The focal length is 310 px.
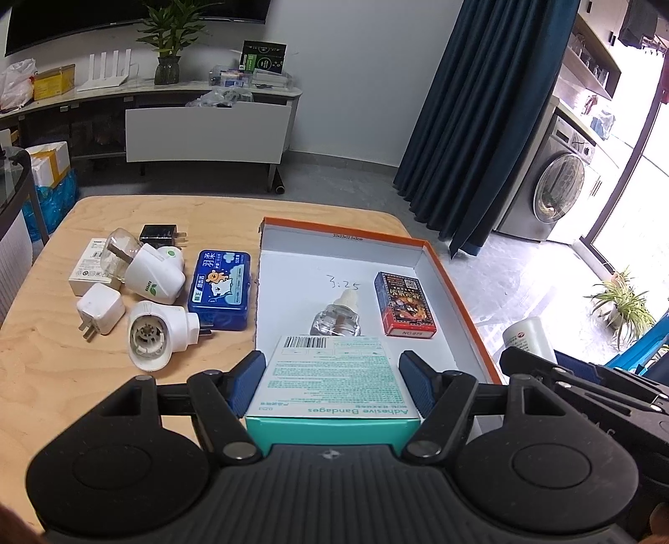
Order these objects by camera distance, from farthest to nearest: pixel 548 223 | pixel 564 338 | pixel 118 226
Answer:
pixel 548 223
pixel 564 338
pixel 118 226

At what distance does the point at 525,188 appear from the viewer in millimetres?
1426

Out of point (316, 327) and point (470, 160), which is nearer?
point (316, 327)

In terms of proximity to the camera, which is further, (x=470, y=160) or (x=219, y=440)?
(x=470, y=160)

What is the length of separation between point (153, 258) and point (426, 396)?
0.265m

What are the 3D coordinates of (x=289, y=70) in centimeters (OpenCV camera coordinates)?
(-20.2, -100.8, 120.0)

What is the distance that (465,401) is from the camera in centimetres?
7.9

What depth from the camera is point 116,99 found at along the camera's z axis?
813 millimetres

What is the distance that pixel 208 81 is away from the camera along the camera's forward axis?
1006 mm

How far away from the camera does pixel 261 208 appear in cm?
46.8

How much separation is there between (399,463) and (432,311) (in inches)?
13.65

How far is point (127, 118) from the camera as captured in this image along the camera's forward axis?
2.525ft

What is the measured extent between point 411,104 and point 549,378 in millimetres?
1689

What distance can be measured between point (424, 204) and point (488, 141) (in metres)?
0.443

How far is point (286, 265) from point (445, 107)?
1.288 m

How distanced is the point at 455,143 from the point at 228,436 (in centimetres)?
139.6

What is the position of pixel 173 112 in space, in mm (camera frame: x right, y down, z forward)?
(-528, -573, 821)

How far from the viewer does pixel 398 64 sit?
1255 millimetres

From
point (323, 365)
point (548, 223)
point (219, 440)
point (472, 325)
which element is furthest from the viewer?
point (548, 223)

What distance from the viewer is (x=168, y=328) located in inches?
8.75

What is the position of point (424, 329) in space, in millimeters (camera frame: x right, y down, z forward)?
(100, 49, 332)

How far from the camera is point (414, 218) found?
1450 mm

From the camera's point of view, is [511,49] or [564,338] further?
[564,338]
